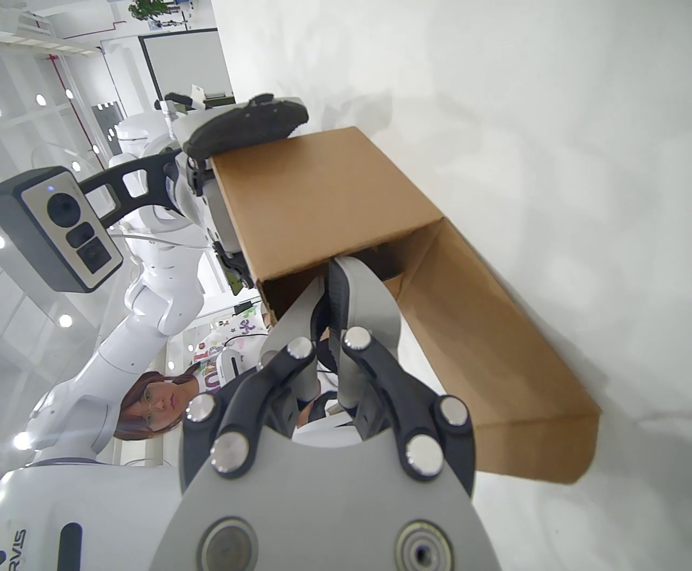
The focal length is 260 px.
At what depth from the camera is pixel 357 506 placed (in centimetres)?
4.8

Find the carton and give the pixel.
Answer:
(324, 201)

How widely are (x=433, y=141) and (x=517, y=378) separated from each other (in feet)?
0.314

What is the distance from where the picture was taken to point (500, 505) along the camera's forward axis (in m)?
0.132

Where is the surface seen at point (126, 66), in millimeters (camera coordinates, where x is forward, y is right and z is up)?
(4953, -4451, 4259)

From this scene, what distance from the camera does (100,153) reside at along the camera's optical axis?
235.80 inches

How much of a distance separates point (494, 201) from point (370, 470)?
0.269 ft

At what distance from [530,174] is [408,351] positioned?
14.0 cm

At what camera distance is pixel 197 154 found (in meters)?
0.125

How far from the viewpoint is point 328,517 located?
4.7cm

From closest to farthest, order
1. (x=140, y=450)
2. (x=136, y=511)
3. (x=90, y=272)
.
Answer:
(x=90, y=272)
(x=136, y=511)
(x=140, y=450)

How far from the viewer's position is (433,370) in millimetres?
149

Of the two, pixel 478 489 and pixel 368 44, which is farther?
pixel 478 489

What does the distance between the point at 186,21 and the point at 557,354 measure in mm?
6533

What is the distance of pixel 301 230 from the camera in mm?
106

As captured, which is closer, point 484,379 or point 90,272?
point 484,379

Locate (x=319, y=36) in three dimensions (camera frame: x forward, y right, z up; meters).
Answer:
(0.141, -0.012, 0.134)

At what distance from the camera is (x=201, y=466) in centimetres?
5.7
